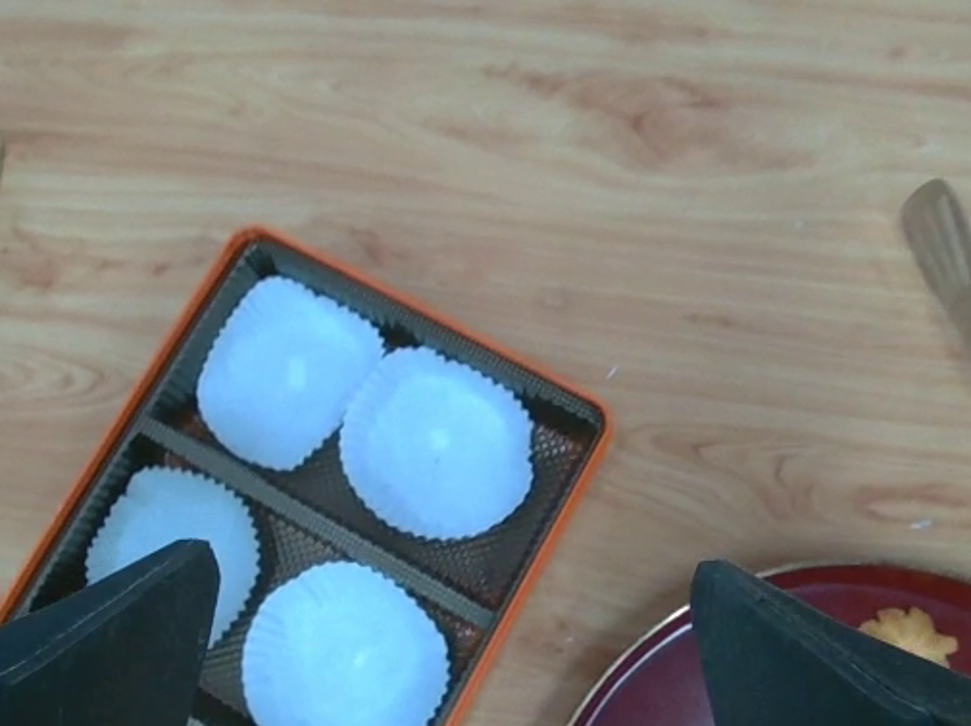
Horizontal move in the image needed to bring the dark red round plate at x=645, y=709 to the orange tray at x=470, y=577: left.
Vertical direction of the orange tray at x=470, y=577 from the dark red round plate at x=645, y=709 in the frame: up
